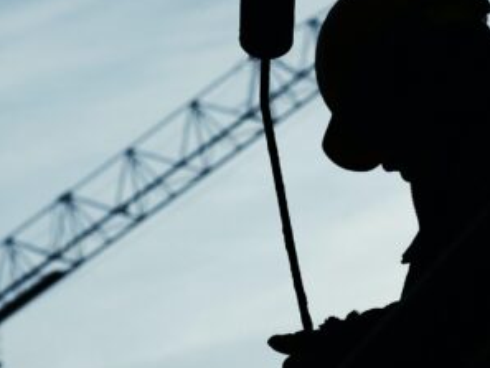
(1) Can you tell how far the glowing torch head located at (x=266, y=2) is from the camera? Reply in plain English.
Solution: I'd say 2.23 m.
(2) depth of the torch rod
Reply in plain English.
Solution: Roughly 2.44 m from the viewpoint.
(3) Guess how far the hard hat is from the lens. Reply in plain English.
Solution: I'd estimate 2.58 m.
